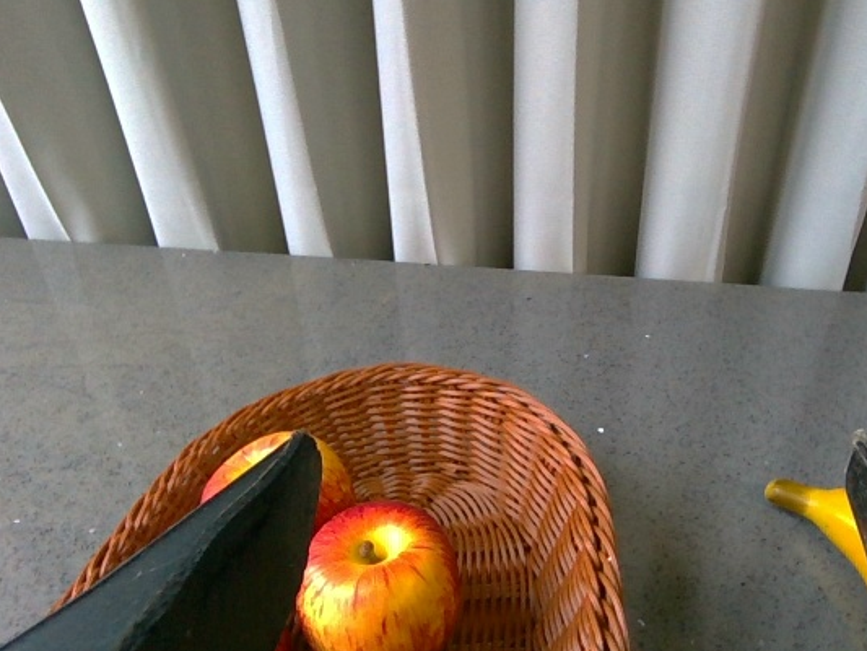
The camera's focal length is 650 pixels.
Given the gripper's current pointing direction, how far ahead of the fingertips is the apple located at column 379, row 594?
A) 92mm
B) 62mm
A

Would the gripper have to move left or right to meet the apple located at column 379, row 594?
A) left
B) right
A

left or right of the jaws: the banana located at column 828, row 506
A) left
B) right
B

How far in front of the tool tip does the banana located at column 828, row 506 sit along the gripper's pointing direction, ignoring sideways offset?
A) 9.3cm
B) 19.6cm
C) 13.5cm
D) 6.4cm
B

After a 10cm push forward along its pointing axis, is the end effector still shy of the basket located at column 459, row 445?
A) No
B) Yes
B

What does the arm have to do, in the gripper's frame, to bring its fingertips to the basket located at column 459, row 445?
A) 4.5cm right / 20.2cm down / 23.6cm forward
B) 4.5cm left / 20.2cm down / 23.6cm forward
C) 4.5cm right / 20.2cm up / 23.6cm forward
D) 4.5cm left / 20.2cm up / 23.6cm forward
B

